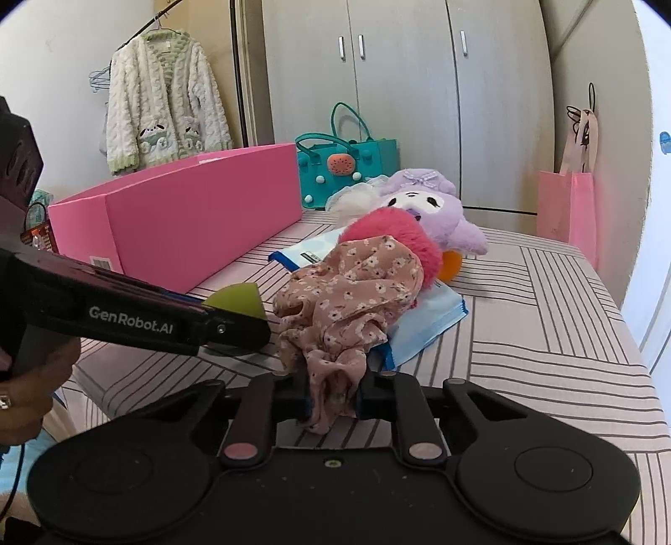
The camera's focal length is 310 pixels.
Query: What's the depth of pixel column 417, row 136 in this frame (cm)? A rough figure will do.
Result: 96 cm
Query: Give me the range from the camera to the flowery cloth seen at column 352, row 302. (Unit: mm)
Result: 132 mm
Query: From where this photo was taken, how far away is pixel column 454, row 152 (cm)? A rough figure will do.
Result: 94 cm
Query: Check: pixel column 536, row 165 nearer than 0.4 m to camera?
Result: no
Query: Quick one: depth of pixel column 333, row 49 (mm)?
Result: 883 mm
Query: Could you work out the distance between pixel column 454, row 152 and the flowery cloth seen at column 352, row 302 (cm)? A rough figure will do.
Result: 102 cm
